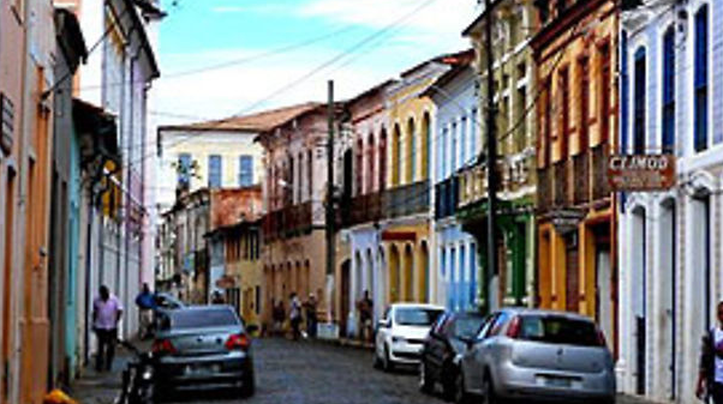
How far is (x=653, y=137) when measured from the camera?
27068mm

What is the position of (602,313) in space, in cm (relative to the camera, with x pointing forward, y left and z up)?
(3106, -441, -205)

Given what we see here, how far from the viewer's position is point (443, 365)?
26684mm

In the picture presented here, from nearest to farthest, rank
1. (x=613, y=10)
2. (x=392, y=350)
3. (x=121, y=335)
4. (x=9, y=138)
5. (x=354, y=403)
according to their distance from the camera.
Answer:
(x=9, y=138)
(x=354, y=403)
(x=613, y=10)
(x=392, y=350)
(x=121, y=335)

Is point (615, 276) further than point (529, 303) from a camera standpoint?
No

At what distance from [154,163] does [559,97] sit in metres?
37.9

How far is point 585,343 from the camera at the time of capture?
73.7ft

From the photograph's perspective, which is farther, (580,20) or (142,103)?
(142,103)

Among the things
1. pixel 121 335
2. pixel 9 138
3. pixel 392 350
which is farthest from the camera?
pixel 121 335

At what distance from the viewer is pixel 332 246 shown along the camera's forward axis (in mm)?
59697

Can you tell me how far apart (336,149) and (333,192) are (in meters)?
3.98

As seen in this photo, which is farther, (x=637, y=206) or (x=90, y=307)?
(x=90, y=307)

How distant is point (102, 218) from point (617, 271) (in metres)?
13.3

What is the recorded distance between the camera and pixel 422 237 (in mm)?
52149

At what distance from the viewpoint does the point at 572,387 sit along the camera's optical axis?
872 inches

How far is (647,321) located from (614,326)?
297 cm

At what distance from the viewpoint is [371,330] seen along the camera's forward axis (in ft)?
180

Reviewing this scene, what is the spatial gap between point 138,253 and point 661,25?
111 ft

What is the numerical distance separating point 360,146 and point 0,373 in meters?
44.3

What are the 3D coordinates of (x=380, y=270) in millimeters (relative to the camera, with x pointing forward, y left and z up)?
(57183, -630, -2326)

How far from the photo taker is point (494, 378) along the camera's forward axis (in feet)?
73.6

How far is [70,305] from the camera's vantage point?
30.2 meters

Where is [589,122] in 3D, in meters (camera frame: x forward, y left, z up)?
(31.74, -4.27, 1.49)
